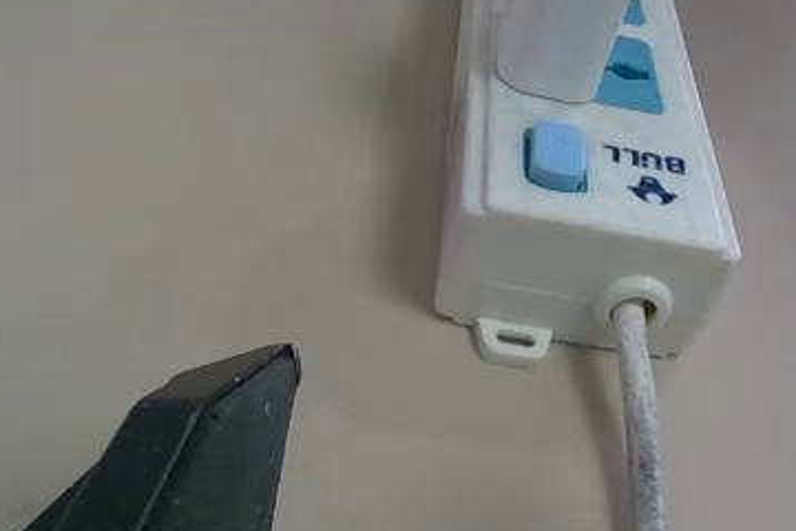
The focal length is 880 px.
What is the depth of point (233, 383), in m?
0.085
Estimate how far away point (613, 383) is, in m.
0.184
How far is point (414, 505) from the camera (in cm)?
15.3
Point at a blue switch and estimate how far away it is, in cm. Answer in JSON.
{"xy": [553, 149], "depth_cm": 17.0}
